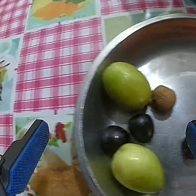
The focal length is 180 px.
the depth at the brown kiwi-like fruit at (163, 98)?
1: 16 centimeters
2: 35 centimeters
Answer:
1
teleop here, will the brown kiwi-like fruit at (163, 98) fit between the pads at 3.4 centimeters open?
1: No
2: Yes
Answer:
2
